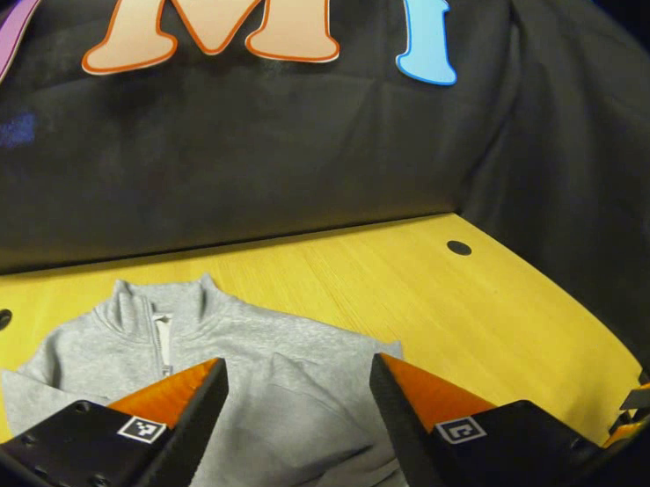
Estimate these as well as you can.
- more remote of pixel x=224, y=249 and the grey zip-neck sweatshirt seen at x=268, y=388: pixel x=224, y=249
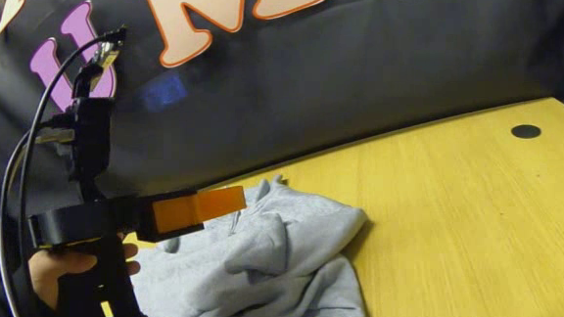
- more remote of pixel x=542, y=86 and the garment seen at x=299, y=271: pixel x=542, y=86
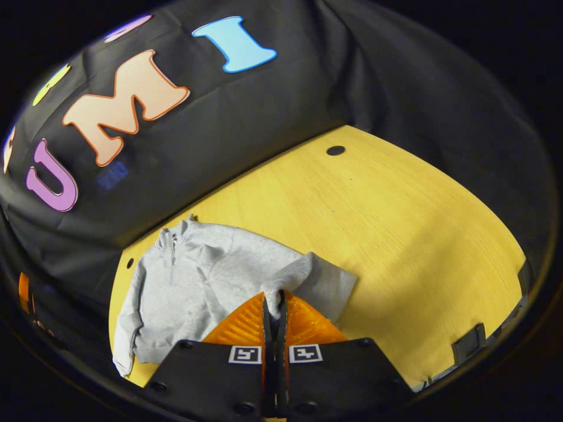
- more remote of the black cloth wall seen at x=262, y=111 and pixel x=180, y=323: black cloth wall seen at x=262, y=111
